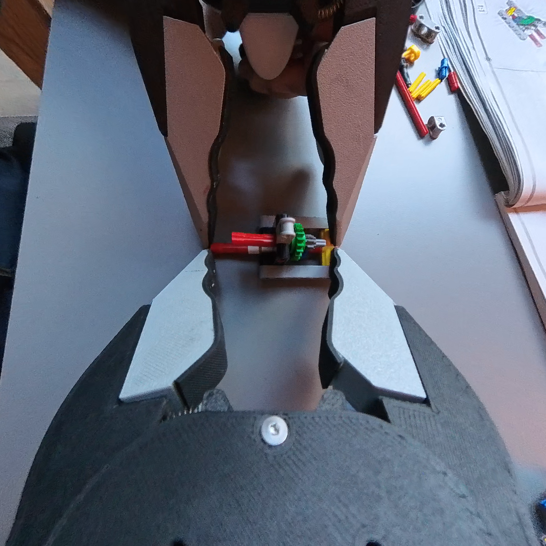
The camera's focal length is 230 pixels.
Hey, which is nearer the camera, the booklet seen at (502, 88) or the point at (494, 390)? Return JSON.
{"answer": "point at (494, 390)"}
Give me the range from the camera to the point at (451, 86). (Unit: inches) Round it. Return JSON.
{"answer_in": 7}
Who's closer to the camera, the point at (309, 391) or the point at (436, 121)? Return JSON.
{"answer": "point at (309, 391)"}
